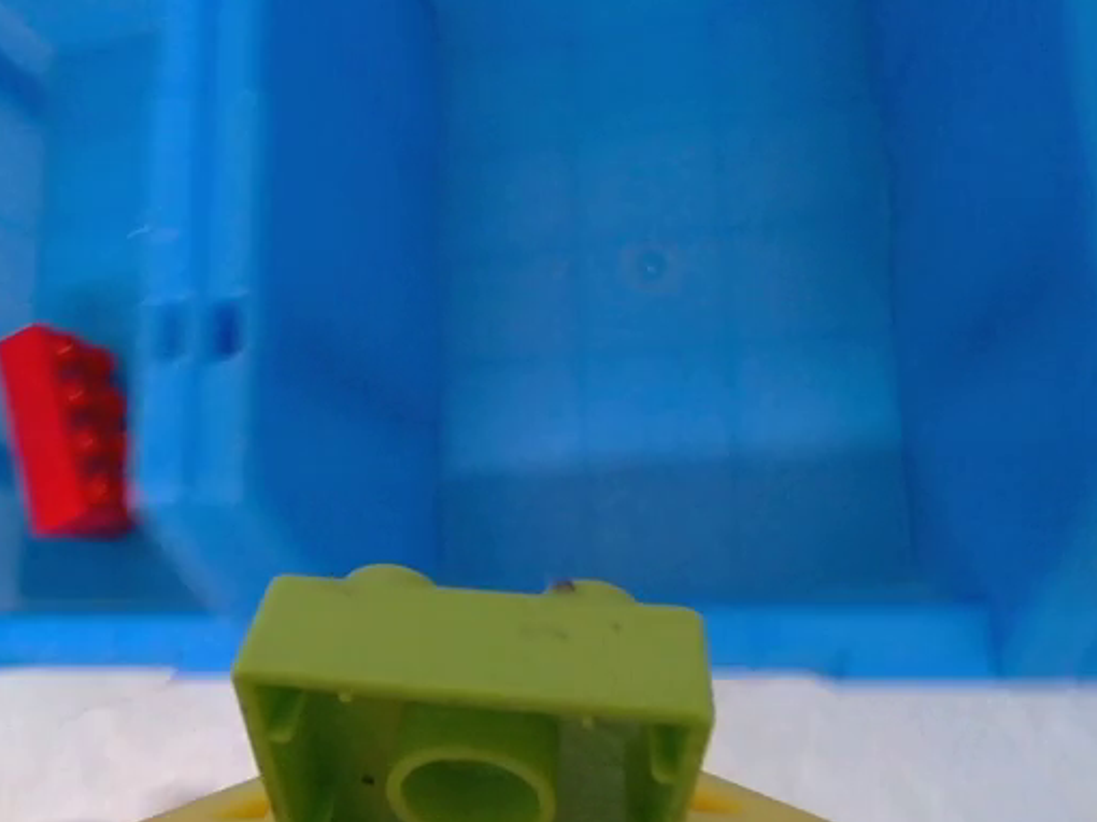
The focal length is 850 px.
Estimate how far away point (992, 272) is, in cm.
15.9
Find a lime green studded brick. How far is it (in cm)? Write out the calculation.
Location: (476, 803)
Edges: (267, 786), (691, 786)
Apparent span = 691 − 267 = 424 px
True span ≈ 3.0 cm
Distance from the camera = focal length × true span / apparent span = 850 × 3.0 / 424 = 6.0 cm
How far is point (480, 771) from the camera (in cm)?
6.6
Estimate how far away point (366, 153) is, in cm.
20.5
